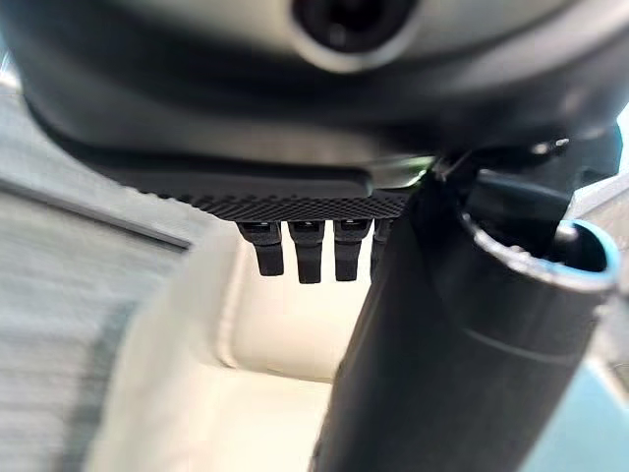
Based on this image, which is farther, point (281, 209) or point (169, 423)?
point (169, 423)

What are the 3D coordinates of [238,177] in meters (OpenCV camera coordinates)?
(-0.020, -0.015, 0.066)

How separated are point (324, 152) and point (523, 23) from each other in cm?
3.4

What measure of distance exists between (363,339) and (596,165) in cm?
5.9

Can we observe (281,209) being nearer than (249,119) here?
No

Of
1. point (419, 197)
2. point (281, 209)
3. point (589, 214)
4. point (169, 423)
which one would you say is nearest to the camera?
point (419, 197)

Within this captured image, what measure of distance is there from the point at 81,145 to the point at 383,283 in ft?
0.228

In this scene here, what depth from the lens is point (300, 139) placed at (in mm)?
55

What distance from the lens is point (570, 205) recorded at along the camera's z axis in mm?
54

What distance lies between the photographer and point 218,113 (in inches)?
2.00

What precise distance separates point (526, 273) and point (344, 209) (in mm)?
48

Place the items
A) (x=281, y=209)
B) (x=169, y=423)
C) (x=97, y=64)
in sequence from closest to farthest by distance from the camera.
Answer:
(x=97, y=64) < (x=281, y=209) < (x=169, y=423)

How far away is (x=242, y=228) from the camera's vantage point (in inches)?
5.50

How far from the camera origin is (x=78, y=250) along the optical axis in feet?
1.900

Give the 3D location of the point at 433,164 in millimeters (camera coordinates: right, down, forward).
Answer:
(22, -17, 62)

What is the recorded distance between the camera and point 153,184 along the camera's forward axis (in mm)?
69

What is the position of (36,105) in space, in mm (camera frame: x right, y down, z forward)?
(-54, -26, 54)

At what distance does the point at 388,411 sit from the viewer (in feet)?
0.220

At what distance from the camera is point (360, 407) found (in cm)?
7.3

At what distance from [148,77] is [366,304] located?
0.063 meters

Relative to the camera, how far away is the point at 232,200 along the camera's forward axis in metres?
0.081

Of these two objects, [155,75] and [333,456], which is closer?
[155,75]
